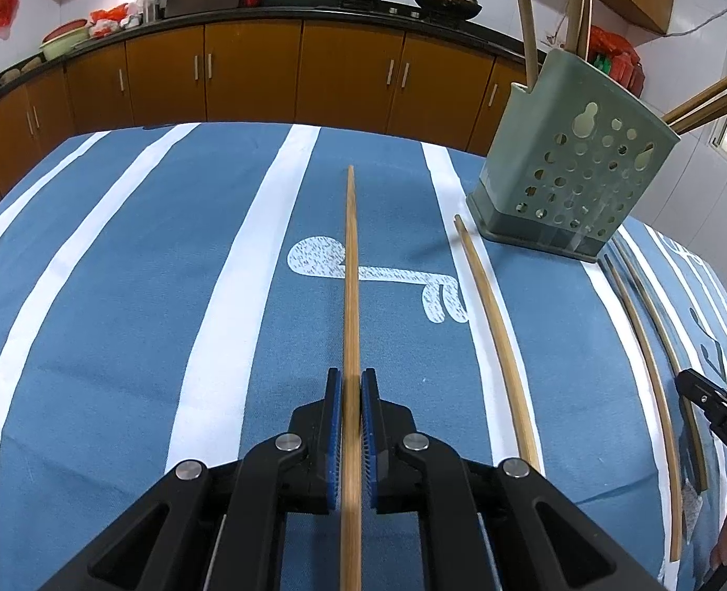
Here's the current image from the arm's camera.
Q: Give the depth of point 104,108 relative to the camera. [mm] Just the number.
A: 903
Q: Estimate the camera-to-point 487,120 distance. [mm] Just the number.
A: 1181
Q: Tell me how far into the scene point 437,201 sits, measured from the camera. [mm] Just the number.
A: 237
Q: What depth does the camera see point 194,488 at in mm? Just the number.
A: 54
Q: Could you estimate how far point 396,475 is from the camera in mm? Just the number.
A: 67
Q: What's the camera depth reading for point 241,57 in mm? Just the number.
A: 911
